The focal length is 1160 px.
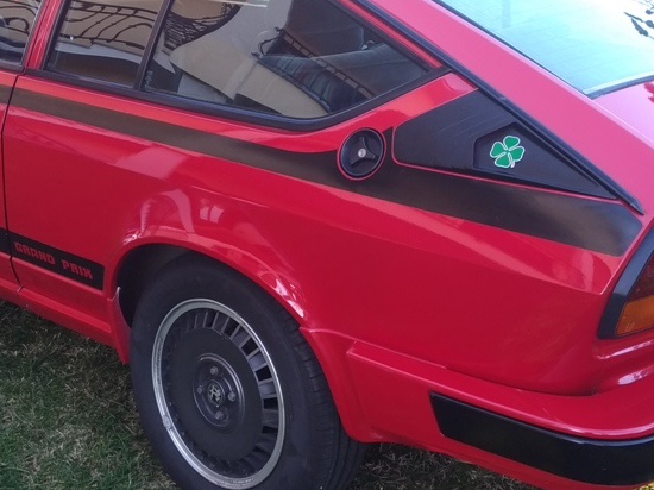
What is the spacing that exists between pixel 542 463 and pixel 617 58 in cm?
98

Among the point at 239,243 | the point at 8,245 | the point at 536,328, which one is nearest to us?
the point at 536,328

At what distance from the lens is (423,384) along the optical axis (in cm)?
252

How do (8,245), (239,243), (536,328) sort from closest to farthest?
(536,328) < (239,243) < (8,245)

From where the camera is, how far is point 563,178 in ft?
7.60

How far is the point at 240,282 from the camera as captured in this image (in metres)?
2.84

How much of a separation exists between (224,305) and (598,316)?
99 cm

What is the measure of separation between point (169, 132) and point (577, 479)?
1.31m

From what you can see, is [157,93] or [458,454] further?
[157,93]

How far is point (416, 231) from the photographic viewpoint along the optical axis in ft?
8.07

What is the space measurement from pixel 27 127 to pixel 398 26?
1.22 metres

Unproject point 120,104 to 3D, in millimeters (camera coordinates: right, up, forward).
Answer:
(-550, 376, 3066)

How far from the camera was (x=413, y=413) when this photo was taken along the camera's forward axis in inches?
101

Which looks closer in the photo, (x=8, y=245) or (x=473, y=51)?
(x=473, y=51)

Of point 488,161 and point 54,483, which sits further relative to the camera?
point 54,483

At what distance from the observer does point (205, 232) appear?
2842mm

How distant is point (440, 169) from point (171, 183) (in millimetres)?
794

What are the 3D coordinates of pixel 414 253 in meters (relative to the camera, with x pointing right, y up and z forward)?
(0.18, -0.02, 2.46)

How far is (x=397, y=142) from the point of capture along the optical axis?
8.20 ft

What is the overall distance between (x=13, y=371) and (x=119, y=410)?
0.48m

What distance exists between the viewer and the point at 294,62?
277 cm

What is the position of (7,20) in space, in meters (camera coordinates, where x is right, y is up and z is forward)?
(-0.98, 0.69, 3.50)

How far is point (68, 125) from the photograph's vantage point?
317cm
